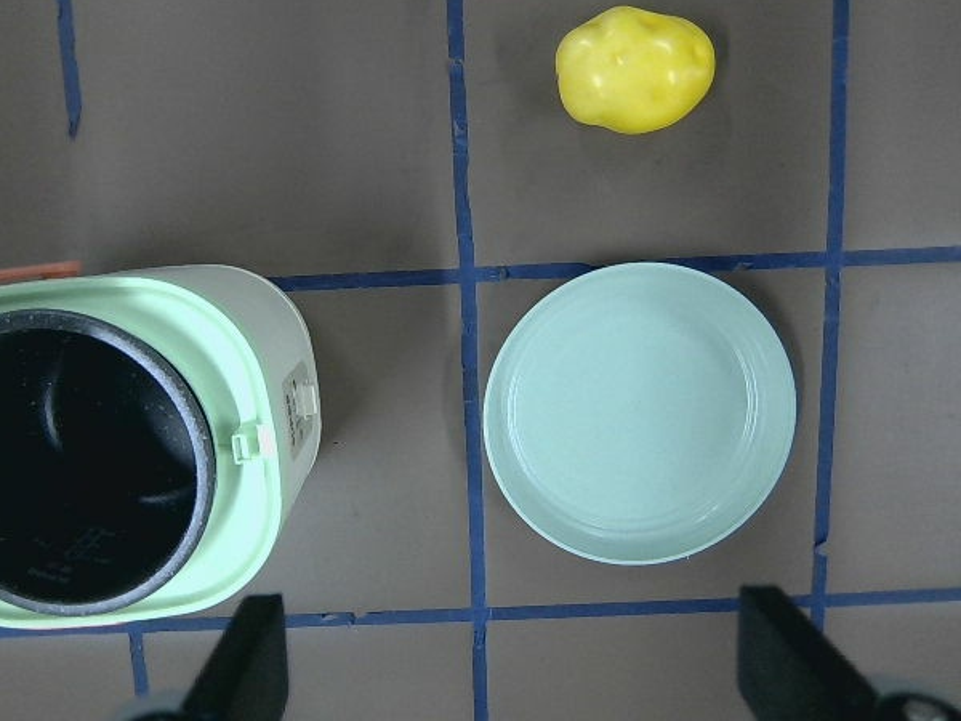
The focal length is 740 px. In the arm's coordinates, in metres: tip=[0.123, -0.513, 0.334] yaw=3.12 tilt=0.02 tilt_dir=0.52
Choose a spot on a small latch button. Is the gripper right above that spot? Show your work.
Small latch button: at (300, 407)
Going straight down, the gripper lands at: (482, 369)
Gap right in the picture: about -0.099 m
Gap up in the picture: about -0.003 m
Picture right, in the arm's axes = (cos(yaw), sin(yaw)) = (cos(3.12), sin(3.12)) = (-1.000, 0.022)
Picture up, in the arm's axes = (-sin(yaw), cos(yaw)) = (-0.022, -1.000)
Move = gap right * picture right + gap up * picture up = -0.099 * (-1.000, 0.022) + (-0.003) * (-0.022, -1.000) = (0.099, 0.001) m
Goal = tip + move = (0.123, -0.513) + (0.099, 0.001) = (0.222, -0.512) m
Length of the move = sqrt(0.099^2 + 0.001^2) = 0.099 m
Lined up (within 0.02 m)? 0.099 >= 0.02, so no
